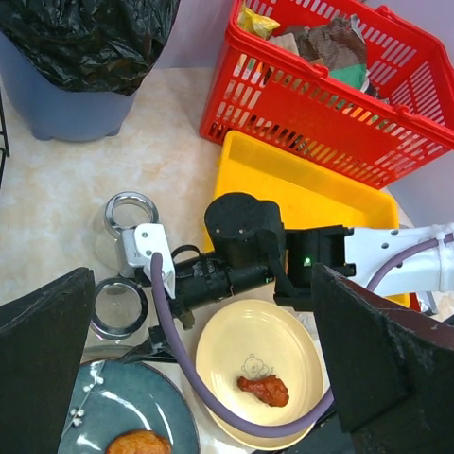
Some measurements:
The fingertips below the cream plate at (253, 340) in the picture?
No.

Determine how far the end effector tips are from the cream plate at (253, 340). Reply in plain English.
The distance separating the cream plate at (253, 340) from the fingertips is 437mm.

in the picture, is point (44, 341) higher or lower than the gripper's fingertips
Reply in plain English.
Point (44, 341) is lower in the picture.

